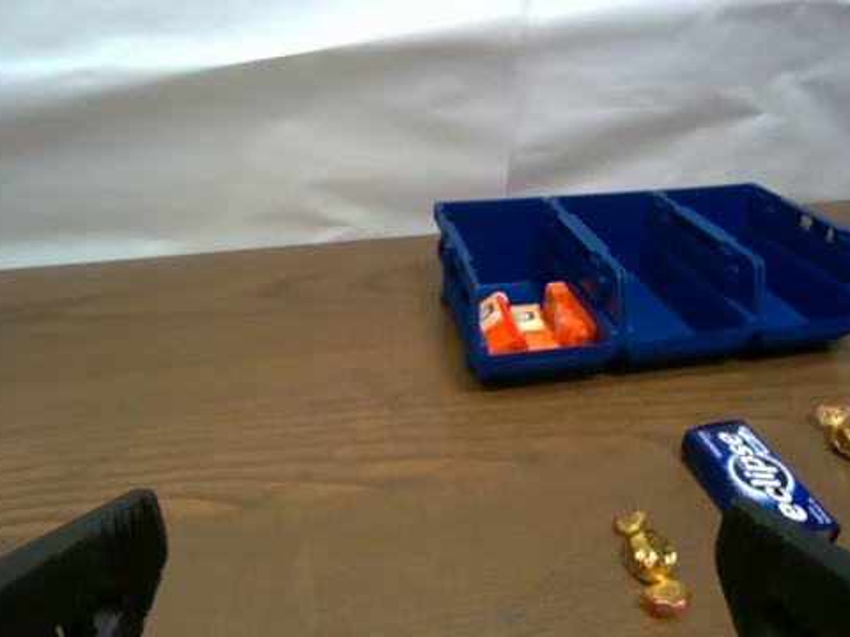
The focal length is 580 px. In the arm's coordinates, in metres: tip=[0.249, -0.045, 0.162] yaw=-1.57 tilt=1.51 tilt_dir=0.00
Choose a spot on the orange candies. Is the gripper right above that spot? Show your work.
Orange candies: pixel (530, 322)
Spot straight below the gripper: below the image
Error right in the image ≈ 0.056 m
Error up in the image ≈ 0.311 m
Image right, in the arm's axes = (cos(yaw), sin(yaw)) = (cos(-1.57), sin(-1.57)) = (0.001, -1.000)
Image up, in the arm's axes = (-sin(yaw), cos(yaw)) = (1.000, 0.001)
Move = error right * image right + error up * image up = 0.056 * (0.001, -1.000) + 0.311 * (1.000, 0.001) = (0.311, -0.056) m
Goal = tip + move = (0.249, -0.045) + (0.311, -0.056) = (0.560, -0.101) m
Distance to move = sqrt(0.311^2 + (-0.056)^2) = 0.316 m
Lined up (within 0.02 m)? 0.316 >= 0.02, so no
